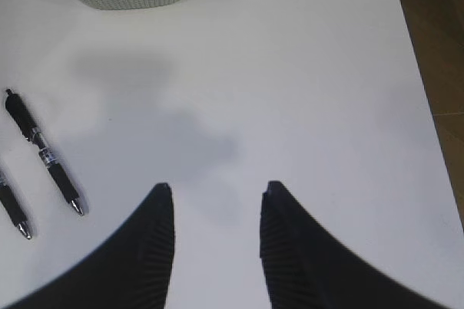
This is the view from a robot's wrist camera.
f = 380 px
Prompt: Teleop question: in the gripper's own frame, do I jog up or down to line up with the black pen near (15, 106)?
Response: down

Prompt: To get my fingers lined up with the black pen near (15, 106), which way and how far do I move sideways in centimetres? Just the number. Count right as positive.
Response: -18.9

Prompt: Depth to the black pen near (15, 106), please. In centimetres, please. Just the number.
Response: 36.7

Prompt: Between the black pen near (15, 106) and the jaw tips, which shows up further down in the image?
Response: the jaw tips

